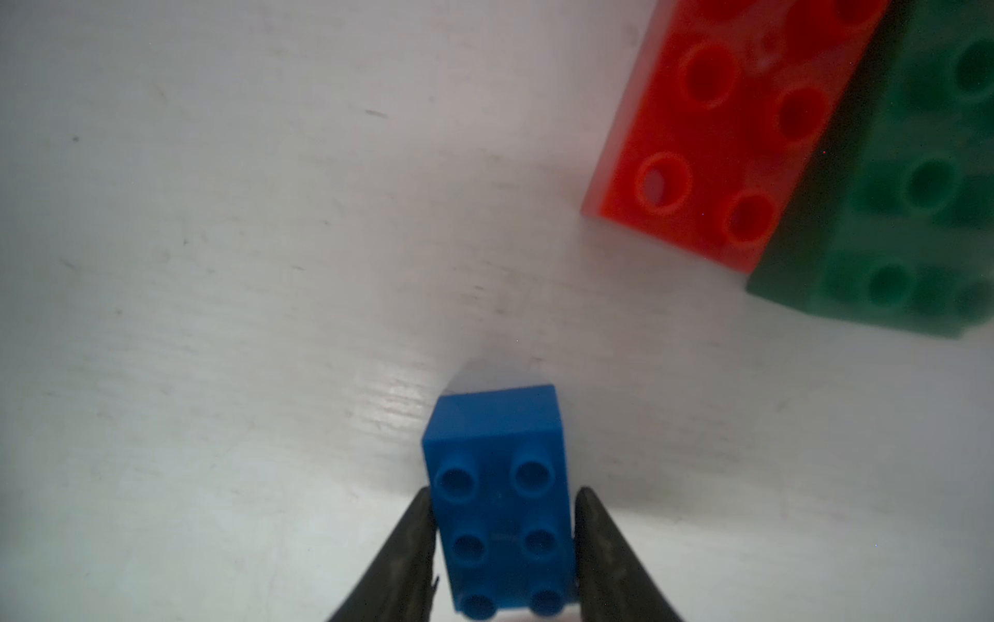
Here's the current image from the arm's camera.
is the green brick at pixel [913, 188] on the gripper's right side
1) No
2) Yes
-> 2
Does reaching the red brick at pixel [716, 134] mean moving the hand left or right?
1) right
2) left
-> 1
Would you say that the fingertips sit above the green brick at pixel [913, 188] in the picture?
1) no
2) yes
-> 1
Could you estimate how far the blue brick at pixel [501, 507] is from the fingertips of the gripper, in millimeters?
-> 19 millimeters
